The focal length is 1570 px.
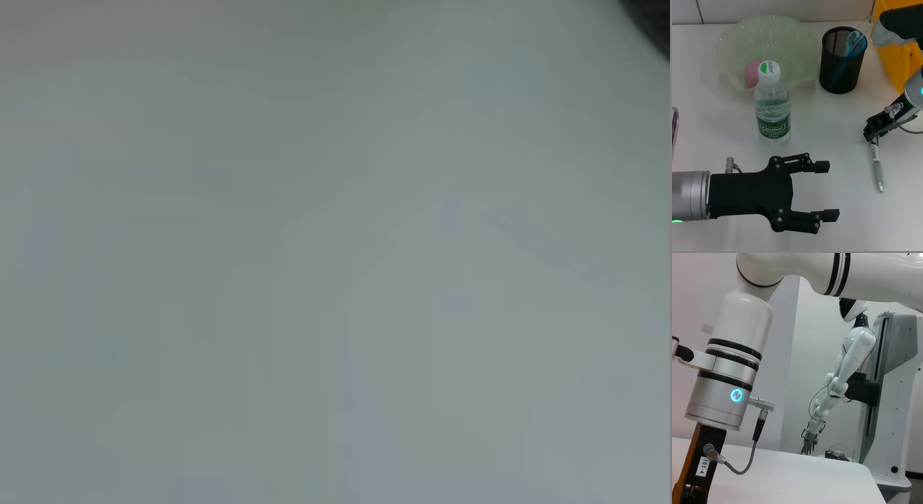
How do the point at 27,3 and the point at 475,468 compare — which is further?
the point at 27,3

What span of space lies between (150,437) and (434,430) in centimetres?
4.0

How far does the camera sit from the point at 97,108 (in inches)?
9.34

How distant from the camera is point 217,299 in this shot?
0.738 ft

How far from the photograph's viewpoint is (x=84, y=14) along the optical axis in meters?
0.242

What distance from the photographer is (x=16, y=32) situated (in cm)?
24.4

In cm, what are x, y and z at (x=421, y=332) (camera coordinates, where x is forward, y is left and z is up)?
(21.6, -1.2, -1.1)

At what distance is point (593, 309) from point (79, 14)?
0.090m

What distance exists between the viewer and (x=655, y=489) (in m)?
0.203

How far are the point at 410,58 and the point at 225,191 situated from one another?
0.107 ft

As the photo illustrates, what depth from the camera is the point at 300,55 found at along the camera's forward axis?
0.231 m

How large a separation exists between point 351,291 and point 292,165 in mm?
21

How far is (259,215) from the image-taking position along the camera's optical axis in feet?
0.744

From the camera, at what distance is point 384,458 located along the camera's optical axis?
213mm

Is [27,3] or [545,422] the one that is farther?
[27,3]

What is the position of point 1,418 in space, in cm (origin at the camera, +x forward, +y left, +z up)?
(22.8, 4.7, -2.4)

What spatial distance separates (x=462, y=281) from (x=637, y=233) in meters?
0.025

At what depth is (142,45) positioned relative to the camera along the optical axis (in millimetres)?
238

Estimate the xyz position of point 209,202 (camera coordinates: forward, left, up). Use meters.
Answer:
(0.229, 0.018, 0.007)

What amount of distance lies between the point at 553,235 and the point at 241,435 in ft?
0.167
